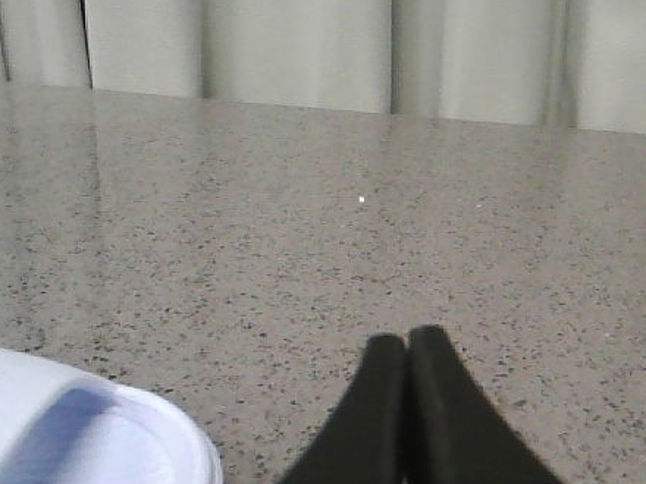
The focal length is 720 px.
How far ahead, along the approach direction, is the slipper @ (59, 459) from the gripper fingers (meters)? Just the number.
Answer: 0.066
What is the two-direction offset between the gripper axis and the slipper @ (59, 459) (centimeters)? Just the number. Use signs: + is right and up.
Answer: [-9.8, -7.1]
